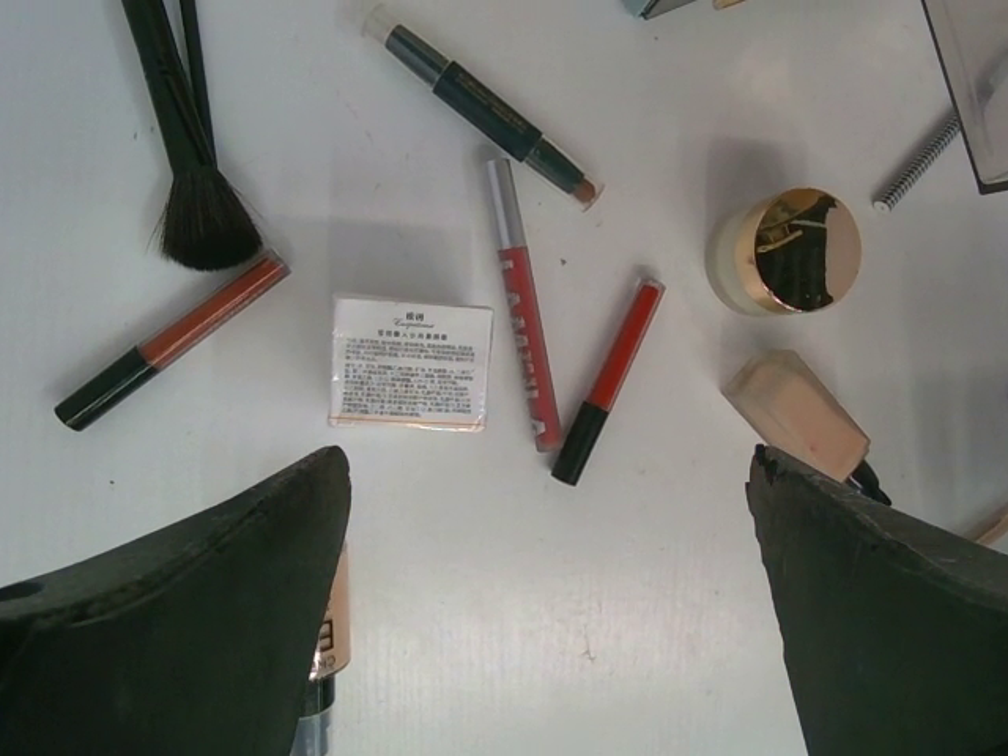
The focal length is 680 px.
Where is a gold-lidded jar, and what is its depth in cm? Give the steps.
Pixel: (785, 252)
Edge pixels: (717, 293), (855, 224)
Size in pixels = sqrt((855 - 717)**2 + (293 - 224)**2) = 154 px
True size ~ 6.8 cm
Distance = focal length * true size / size in pixels = 680 * 6.8 / 154 = 30.0 cm
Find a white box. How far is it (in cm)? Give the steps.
Pixel: (410, 347)
Edge pixels: (333, 360), (487, 368)
Size in pixels = sqrt((487 - 333)**2 + (368 - 360)**2) = 154 px
True size ~ 5.6 cm
Distance = focal length * true size / size in pixels = 680 * 5.6 / 154 = 24.7 cm
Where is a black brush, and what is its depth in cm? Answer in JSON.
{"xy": [210, 232], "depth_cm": 26.4}
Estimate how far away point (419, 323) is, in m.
0.248
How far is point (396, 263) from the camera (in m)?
0.298
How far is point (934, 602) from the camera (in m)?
0.076
